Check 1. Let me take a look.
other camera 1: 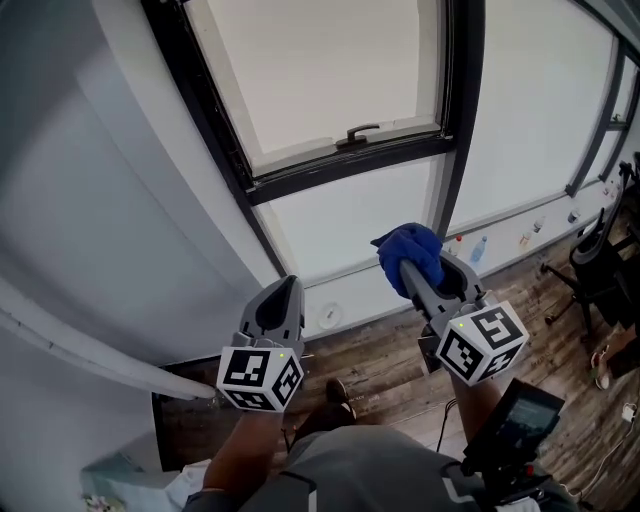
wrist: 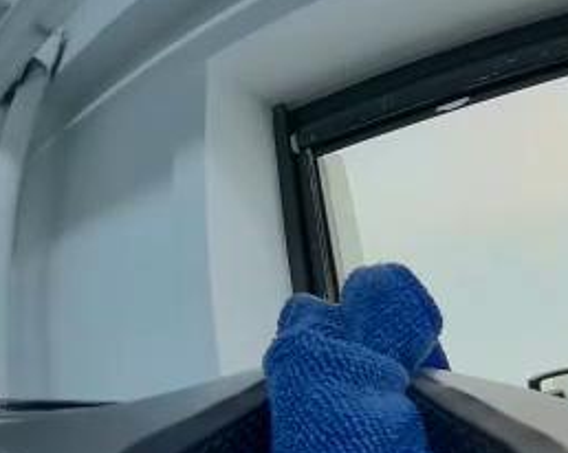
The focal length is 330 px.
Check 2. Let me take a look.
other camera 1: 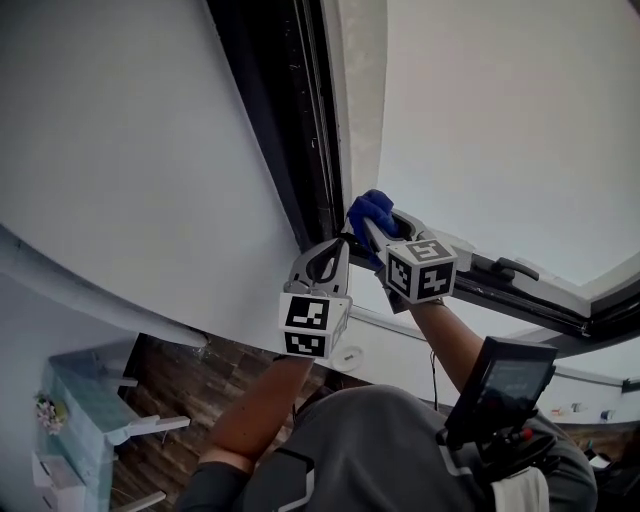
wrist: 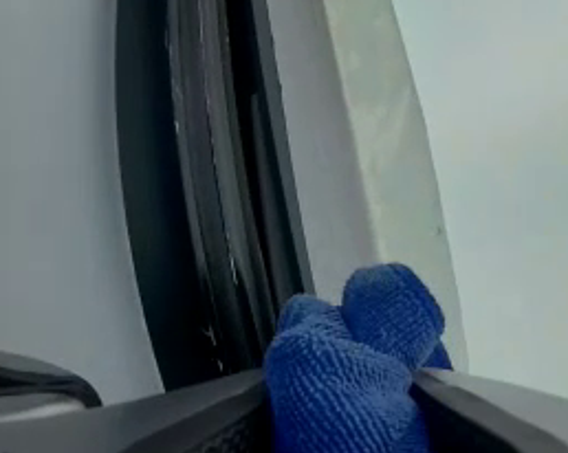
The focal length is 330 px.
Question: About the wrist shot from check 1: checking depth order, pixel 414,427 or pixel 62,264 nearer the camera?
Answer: pixel 414,427

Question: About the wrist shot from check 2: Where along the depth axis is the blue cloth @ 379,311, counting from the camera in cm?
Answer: 10.0 cm

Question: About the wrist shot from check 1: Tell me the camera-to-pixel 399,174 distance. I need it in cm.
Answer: 79.5 cm

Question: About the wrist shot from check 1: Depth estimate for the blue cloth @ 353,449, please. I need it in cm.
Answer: 7.0 cm

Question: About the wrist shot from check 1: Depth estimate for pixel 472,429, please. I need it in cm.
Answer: 6.1 cm

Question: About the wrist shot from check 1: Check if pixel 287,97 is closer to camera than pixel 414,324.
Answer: no

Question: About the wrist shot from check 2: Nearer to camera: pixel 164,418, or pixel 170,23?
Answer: pixel 164,418

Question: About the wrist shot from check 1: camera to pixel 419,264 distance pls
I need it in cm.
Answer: 73.9 cm

